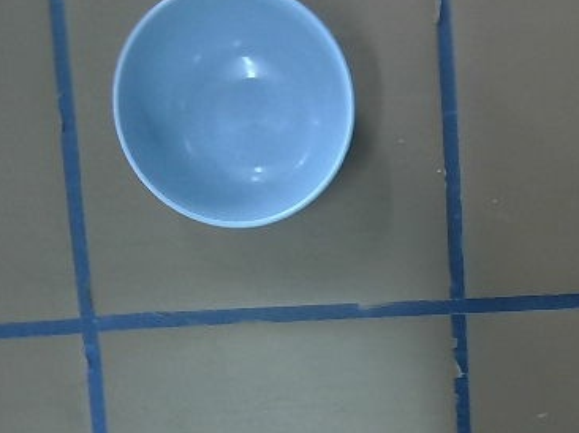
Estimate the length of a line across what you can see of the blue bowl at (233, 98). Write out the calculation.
Physical size ~ 13.4 cm
Opposite edges: (113, 104), (353, 104)
Apparent size = 353 - 113 = 240 px
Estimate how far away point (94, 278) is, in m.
0.477
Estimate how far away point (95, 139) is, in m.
0.467
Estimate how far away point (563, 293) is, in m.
0.474
